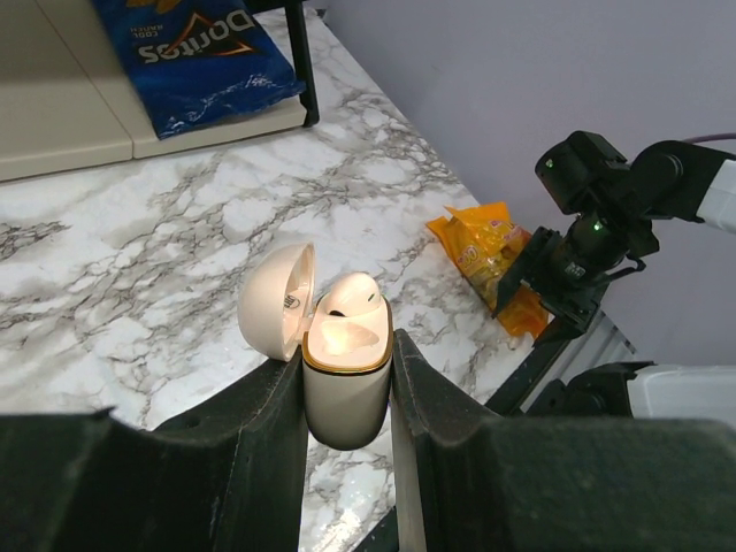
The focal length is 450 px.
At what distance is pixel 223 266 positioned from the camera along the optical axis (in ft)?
1.506

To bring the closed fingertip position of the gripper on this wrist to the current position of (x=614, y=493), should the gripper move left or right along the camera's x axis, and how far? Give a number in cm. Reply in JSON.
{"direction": "right", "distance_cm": 2.3}

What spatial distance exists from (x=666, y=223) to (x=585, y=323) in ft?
0.830

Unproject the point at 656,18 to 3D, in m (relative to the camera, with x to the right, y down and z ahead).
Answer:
(0.353, -0.325, 0.552)

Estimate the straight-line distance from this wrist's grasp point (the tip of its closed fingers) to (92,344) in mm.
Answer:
309

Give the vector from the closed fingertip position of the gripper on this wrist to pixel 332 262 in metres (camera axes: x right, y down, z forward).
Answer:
(-0.038, -0.041, 0.381)

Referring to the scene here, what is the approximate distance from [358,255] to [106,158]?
28.7 centimetres

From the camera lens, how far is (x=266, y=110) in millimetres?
564

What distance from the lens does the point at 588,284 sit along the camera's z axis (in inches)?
19.09

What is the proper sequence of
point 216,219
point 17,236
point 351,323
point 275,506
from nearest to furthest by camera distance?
1. point 275,506
2. point 351,323
3. point 17,236
4. point 216,219

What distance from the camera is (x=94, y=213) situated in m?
0.423

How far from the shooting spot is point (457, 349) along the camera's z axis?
0.552m

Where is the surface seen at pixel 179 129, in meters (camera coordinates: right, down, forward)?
(-0.204, -0.162, 0.477)

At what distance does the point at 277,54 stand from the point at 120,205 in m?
0.249

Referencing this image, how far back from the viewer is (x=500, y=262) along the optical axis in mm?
592

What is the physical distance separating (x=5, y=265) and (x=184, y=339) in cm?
15.2

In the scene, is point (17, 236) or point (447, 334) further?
point (447, 334)

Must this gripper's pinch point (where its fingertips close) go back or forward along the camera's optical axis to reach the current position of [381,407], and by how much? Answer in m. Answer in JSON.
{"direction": "back", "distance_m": 0.035}

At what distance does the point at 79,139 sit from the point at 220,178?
13.9 cm

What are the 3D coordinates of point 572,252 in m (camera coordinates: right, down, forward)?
(0.209, -0.030, 0.467)

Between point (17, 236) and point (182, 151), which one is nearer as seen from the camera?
point (17, 236)

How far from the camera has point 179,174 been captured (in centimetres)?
49.3

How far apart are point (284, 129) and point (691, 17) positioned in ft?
1.697

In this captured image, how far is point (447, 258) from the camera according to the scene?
2.086ft

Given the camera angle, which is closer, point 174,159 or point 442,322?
point 174,159

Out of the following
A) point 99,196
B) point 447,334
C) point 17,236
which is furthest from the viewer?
point 447,334

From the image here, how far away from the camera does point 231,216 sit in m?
0.496
